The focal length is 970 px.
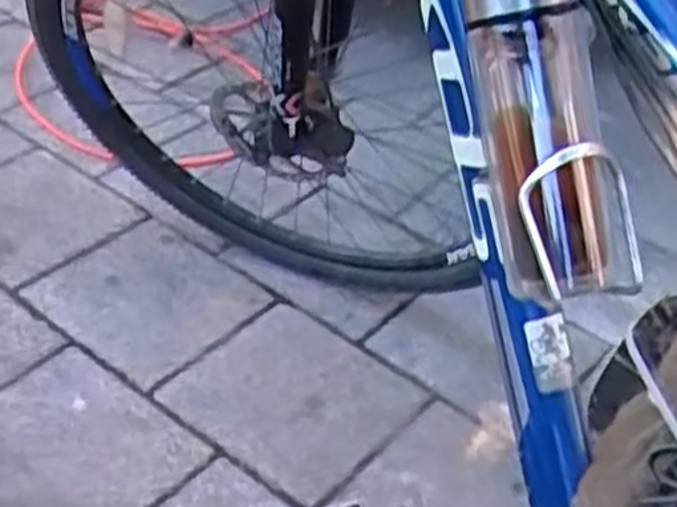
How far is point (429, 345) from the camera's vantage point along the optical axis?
1.29m

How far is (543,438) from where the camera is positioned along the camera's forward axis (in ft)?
2.23

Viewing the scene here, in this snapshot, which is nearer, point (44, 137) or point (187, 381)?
point (187, 381)

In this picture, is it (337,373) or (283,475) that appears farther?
(337,373)

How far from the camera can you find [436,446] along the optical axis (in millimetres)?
1167

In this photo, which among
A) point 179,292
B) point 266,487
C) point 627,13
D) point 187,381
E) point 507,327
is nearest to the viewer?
point 627,13

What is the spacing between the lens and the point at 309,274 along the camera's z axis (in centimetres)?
134.8

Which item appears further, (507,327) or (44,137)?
(44,137)

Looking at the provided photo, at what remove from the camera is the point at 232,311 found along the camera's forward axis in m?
1.27

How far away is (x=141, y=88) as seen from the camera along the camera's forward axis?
137.7cm

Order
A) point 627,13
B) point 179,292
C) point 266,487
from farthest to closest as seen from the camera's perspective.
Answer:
point 179,292
point 266,487
point 627,13

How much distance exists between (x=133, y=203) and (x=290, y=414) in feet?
1.40

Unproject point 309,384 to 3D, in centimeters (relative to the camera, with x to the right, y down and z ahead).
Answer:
(-3.5, 16.1, 120.1)

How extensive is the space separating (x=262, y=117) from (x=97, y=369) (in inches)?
14.48

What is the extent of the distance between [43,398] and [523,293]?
2.204ft

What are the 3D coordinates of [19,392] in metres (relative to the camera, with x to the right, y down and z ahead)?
(-0.366, 0.159, 1.110)

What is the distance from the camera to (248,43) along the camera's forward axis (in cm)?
197.4

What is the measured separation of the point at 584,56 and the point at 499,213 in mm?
111

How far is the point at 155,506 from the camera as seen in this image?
102.2cm

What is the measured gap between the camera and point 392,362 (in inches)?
49.62

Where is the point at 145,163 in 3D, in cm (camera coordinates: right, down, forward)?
(-27.7, -12.9, 139.1)

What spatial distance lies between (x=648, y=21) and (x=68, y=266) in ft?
3.23

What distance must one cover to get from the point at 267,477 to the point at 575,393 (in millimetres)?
493
